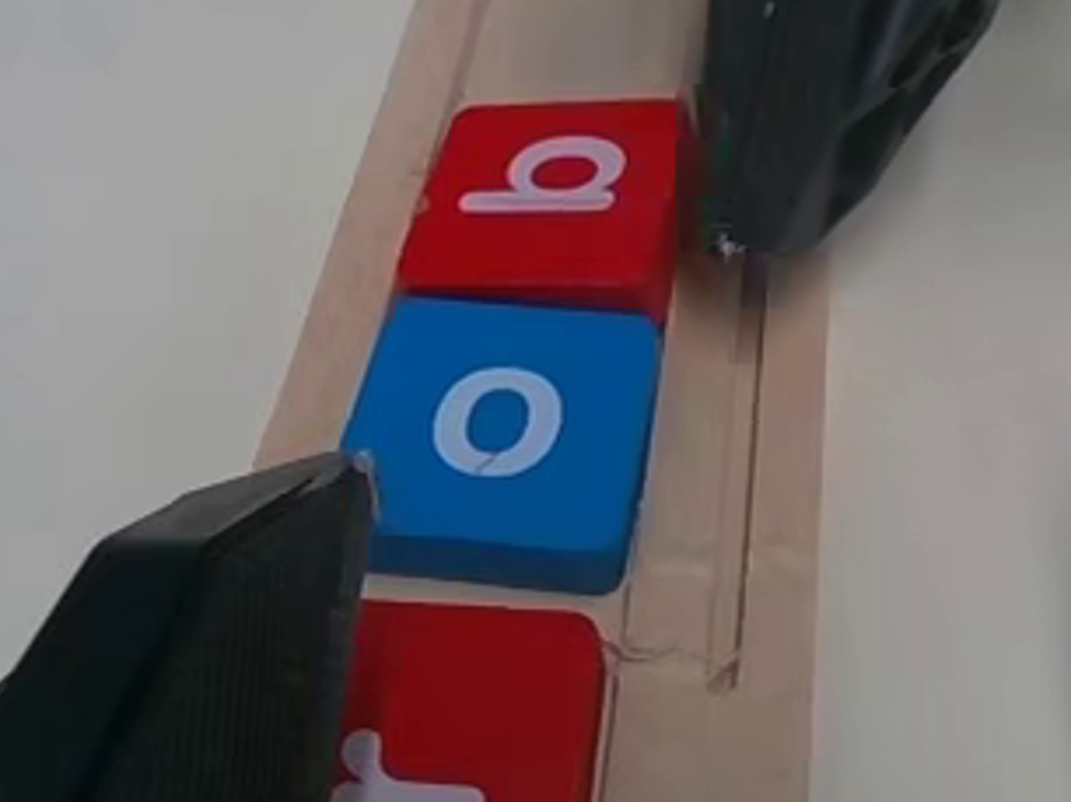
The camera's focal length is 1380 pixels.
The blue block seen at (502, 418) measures 3.1 cm across.
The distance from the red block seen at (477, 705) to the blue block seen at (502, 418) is 3.2 cm.
